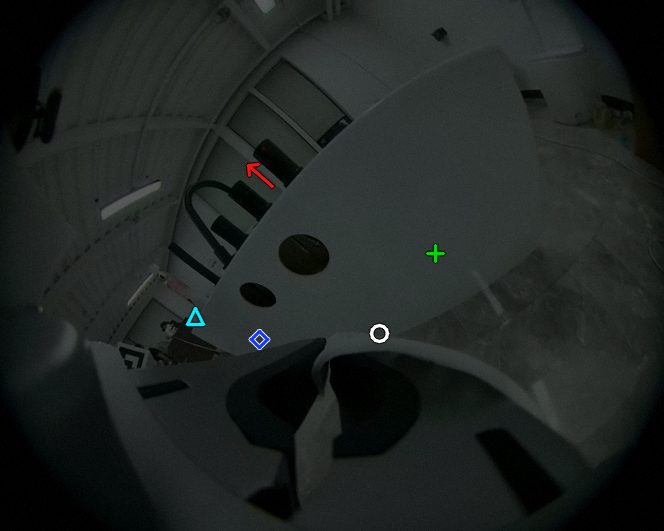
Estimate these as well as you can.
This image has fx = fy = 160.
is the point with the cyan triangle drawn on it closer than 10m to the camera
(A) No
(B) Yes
B
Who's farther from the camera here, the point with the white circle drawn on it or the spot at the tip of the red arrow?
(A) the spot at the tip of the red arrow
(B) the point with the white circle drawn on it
A
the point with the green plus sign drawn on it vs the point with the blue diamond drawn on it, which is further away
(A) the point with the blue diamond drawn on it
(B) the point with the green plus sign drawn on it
A
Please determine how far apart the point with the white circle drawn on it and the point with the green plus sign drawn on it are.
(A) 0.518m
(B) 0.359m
B
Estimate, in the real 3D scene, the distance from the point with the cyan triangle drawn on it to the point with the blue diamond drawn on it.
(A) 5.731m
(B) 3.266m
A
